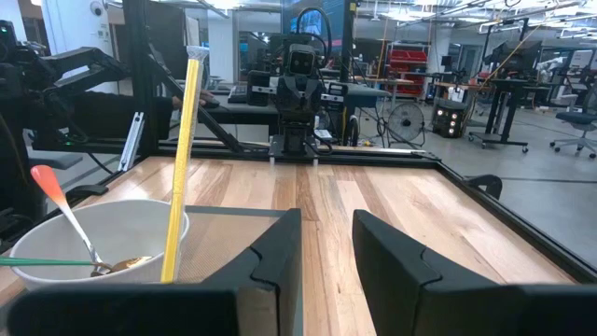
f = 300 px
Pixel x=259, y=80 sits 58.2 centimetres from the camera.
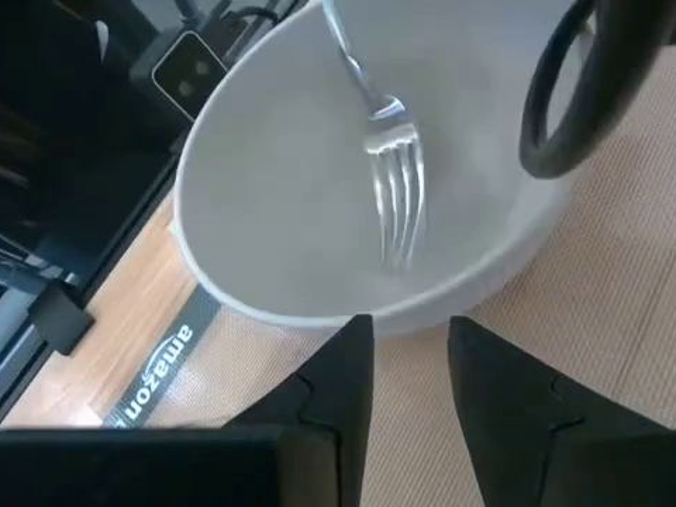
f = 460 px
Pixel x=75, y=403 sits 25.1 centimetres from the camera.
